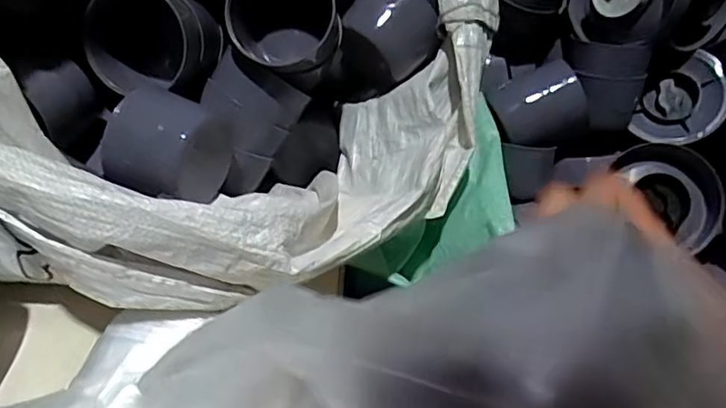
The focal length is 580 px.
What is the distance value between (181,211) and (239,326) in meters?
0.18

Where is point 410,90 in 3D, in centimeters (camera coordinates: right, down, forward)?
(5.1, -12.3, 62.7)

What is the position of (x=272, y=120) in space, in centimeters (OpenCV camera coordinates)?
(-9.7, -9.0, 62.7)

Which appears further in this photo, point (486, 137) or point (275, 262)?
point (486, 137)

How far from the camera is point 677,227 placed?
0.76 meters

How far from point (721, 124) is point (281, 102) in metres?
0.60

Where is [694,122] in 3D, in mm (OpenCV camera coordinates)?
(462, -114, 809)

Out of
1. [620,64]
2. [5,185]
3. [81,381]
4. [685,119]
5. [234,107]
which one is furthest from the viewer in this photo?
[685,119]

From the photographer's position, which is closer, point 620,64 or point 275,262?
point 275,262

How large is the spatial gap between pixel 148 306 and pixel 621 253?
1.156 ft

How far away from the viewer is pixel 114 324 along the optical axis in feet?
1.51

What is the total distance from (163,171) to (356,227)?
18.9 cm

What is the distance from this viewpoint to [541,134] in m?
0.76

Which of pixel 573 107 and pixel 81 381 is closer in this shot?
pixel 81 381

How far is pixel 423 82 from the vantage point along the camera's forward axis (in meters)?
0.63

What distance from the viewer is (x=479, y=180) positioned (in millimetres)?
631

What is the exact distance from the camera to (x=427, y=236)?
670 millimetres

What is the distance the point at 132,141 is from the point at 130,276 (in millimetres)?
163

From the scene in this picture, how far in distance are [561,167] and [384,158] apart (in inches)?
12.10

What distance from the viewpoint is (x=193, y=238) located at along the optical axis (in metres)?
0.40

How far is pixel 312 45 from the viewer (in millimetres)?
629

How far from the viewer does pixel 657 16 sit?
2.347ft

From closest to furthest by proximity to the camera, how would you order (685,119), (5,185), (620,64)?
1. (5,185)
2. (620,64)
3. (685,119)
